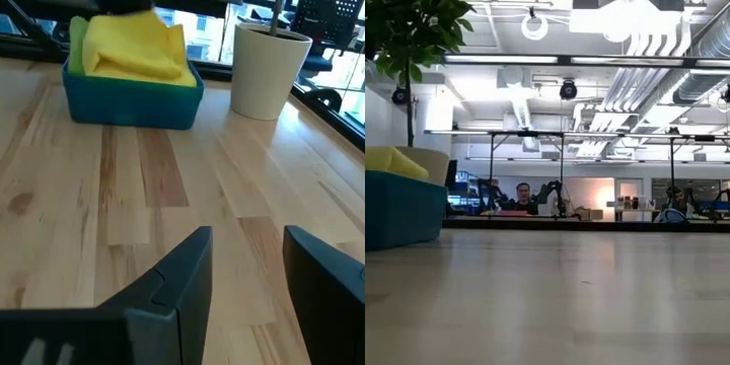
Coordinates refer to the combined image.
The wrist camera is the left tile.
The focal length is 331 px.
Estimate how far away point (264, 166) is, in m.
0.434
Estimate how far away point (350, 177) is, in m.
0.457
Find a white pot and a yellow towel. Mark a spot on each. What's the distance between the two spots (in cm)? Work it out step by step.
White pot: at (265, 71), depth: about 52.2 cm
Yellow towel: at (135, 49), depth: about 42.8 cm
Difference in the image plane: about 18.4 cm
Depth difference = 52.2 - 42.8 = 9.4 cm
Total distance = sqrt(difference in the image plane^2 + depth difference^2) = sqrt(18.4^2 + 9.4^2) = 20.7 cm
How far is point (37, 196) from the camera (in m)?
0.299
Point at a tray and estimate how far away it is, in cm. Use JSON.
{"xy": [135, 101], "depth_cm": 43.2}
